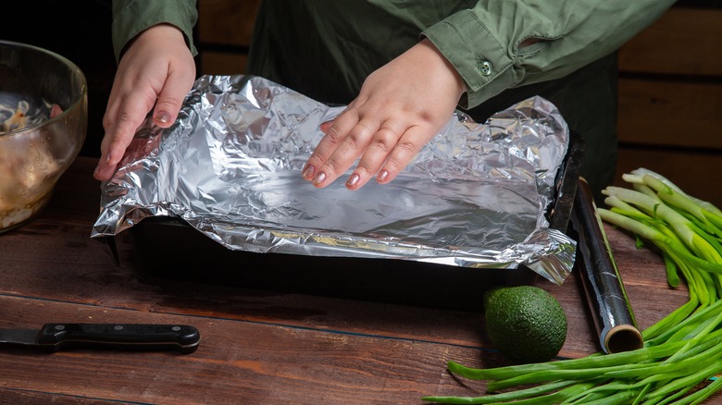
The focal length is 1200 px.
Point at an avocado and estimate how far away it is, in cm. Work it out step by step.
Pixel: (525, 323)
Endpoints: (484, 294), (561, 348)
Apparent size = sqrt((561 - 484)^2 + (348 - 294)^2) = 94 px
Real size: about 7.5 cm
Distance = focal length * real size / apparent size = 1200 * 7.5 / 94 = 95.7 cm
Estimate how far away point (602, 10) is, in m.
1.075
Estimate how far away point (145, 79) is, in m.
1.095
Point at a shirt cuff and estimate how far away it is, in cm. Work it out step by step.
Pixel: (474, 56)
Endpoints: (445, 18), (501, 92)
Apparent size = sqrt((501 - 445)^2 + (92 - 18)^2) = 93 px
Real size: about 8.0 cm
Distance = focal length * real size / apparent size = 1200 * 8.0 / 93 = 103.2 cm
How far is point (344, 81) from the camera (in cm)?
127.2
